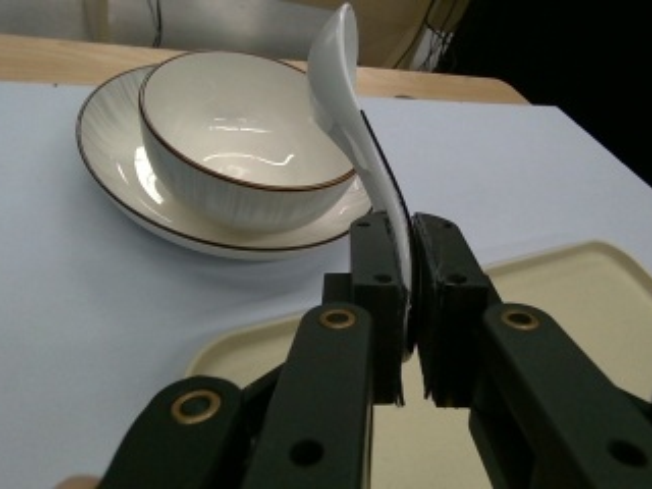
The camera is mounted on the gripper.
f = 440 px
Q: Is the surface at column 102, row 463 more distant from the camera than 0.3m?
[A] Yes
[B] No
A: B
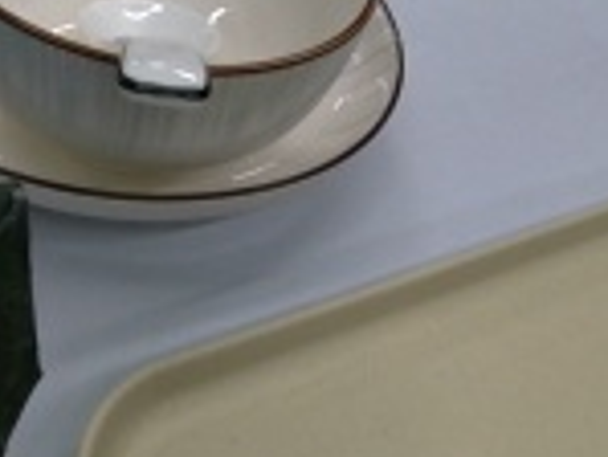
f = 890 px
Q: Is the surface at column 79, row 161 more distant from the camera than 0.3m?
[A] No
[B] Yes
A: A
